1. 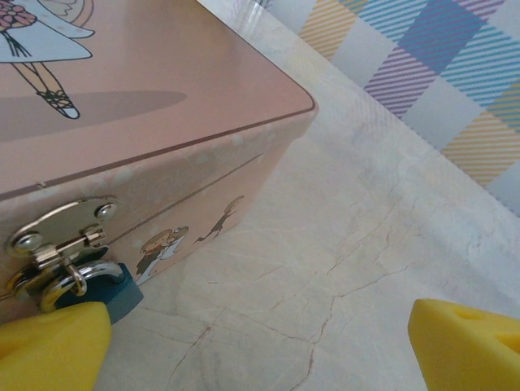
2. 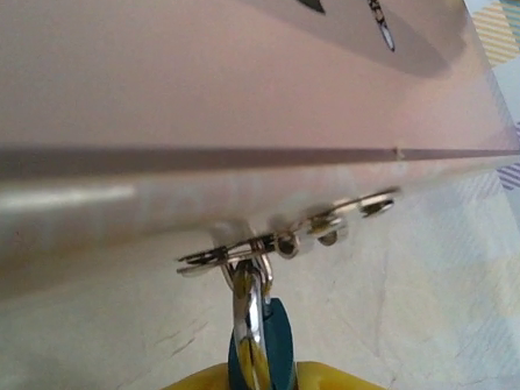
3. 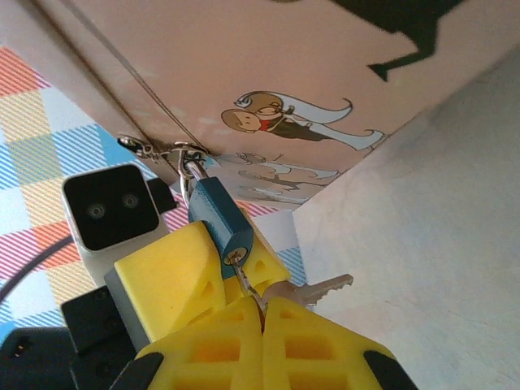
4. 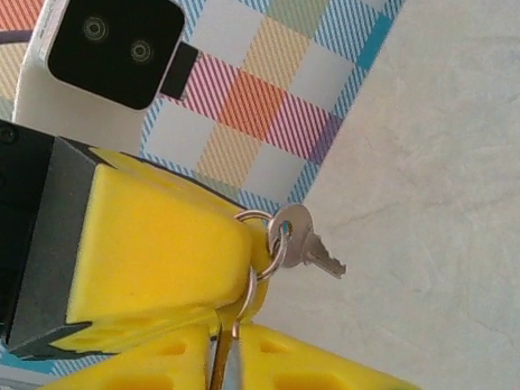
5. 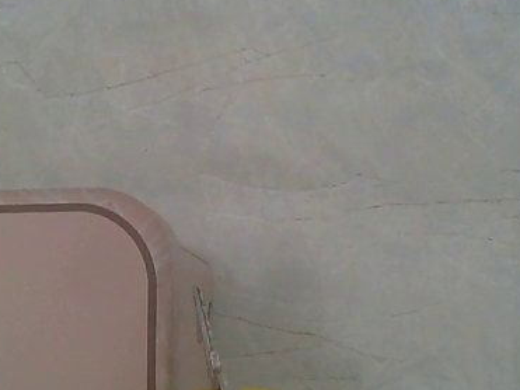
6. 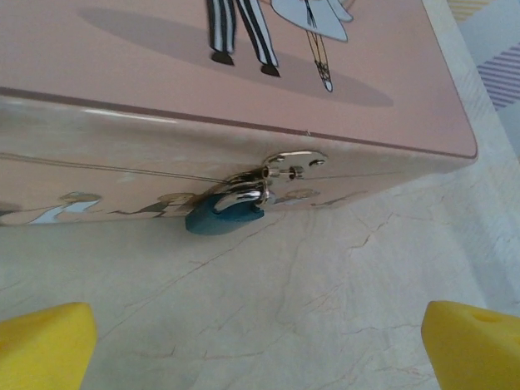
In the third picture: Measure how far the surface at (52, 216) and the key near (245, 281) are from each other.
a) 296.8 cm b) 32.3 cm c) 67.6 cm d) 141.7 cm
c) 67.6 cm
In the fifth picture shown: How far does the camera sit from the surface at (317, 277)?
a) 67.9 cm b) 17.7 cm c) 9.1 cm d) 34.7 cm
b) 17.7 cm
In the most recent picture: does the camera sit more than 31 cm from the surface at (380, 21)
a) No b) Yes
a) No
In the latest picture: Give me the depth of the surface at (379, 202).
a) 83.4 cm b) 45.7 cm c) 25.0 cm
c) 25.0 cm
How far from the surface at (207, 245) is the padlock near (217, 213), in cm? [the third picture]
1.1 cm
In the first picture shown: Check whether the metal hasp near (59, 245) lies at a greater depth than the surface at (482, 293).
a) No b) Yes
a) No
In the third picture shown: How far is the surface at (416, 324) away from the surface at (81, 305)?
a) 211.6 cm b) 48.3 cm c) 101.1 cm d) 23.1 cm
d) 23.1 cm
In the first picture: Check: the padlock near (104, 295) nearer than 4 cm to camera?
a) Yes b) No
b) No
